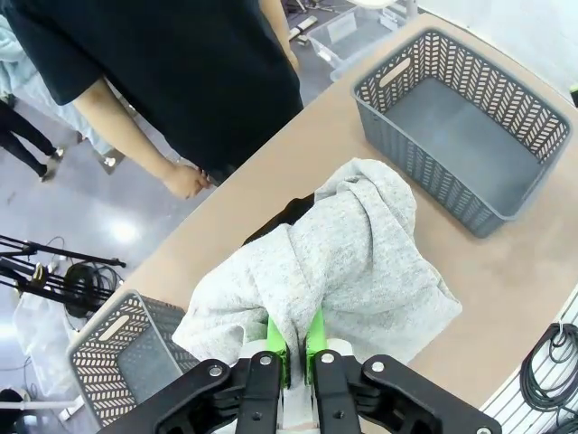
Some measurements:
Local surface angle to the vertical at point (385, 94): 4°
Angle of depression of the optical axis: 65°
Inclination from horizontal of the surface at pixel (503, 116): 89°
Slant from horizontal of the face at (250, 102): 88°
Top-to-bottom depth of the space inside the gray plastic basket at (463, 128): 11.9 centimeters
